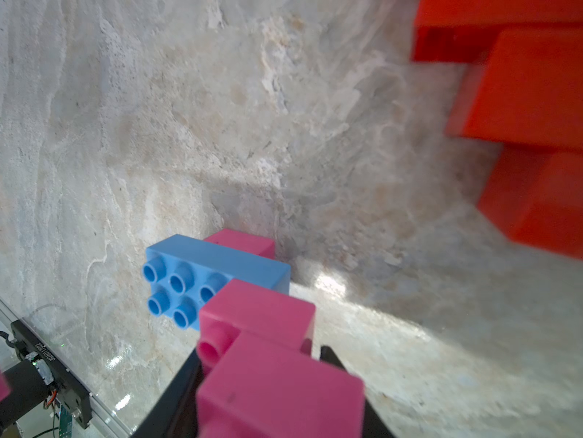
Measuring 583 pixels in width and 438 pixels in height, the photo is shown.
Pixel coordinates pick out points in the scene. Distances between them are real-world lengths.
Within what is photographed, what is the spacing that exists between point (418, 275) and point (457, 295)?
0.014m

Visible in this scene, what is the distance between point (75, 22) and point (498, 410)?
0.283 meters

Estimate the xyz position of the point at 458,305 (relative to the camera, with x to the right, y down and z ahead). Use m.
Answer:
(0.062, 0.030, 0.099)

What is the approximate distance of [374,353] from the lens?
117 mm

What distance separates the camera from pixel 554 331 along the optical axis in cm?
9.0

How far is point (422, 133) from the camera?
89 mm

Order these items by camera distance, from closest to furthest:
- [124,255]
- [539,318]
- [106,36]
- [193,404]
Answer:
1. [193,404]
2. [539,318]
3. [106,36]
4. [124,255]

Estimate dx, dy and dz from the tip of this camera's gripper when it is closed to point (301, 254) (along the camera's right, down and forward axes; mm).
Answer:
(13, -35, 25)

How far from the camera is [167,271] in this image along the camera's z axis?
0.337 ft

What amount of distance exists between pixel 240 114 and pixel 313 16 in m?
0.045

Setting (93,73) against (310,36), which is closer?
(310,36)

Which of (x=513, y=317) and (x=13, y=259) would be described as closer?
(x=513, y=317)

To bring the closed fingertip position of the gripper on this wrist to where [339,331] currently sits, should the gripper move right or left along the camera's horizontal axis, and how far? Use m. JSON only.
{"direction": "right", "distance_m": 0.032}

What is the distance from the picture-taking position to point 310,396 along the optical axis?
2.10 inches

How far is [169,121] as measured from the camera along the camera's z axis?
0.426ft

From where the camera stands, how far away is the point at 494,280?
92 millimetres

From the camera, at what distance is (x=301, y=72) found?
98mm

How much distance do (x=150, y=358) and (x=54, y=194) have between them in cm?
16.4

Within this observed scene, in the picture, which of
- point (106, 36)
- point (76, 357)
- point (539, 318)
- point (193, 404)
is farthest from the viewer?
point (76, 357)

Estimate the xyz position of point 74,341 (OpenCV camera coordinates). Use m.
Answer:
(-0.262, 0.138, 0.271)

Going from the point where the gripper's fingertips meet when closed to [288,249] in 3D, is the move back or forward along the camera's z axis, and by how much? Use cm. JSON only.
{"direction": "forward", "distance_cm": 2.7}

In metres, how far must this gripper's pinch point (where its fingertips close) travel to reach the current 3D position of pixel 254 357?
0.041

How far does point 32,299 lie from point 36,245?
0.109 metres

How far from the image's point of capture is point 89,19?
13.5 cm

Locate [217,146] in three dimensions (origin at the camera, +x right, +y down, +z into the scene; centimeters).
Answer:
(-3.8, -3.4, 12.2)

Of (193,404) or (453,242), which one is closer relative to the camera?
(193,404)

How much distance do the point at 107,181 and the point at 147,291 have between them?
0.269 ft
